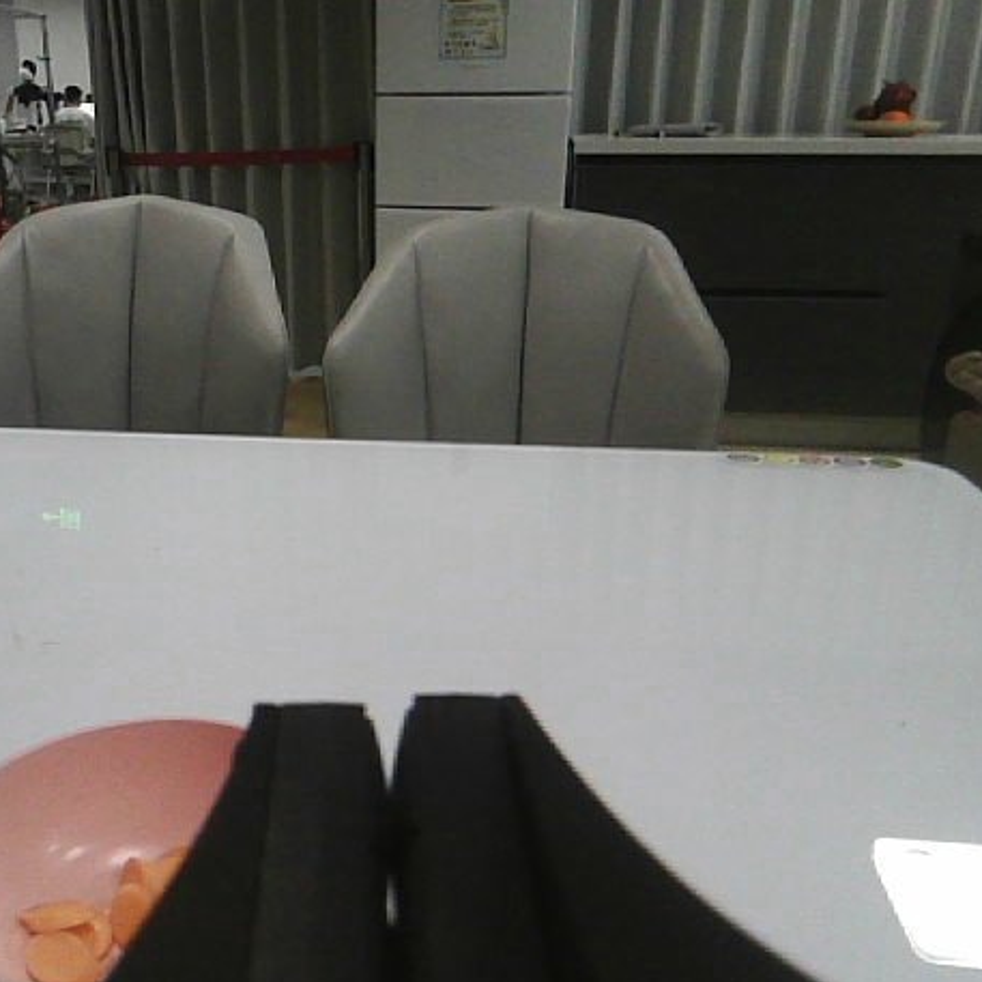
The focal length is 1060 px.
From the wrist cam's point of view, where is the bowl near column 52, row 824 relative to the gripper's aim, horizontally and vertically?

11.8 centimetres left and 18.0 centimetres down to line up with the bowl near column 52, row 824.

After a 9 centimetres push forward along its pointing axis, is the end effector still shy of the bowl near column 52, row 824? True or false?

true

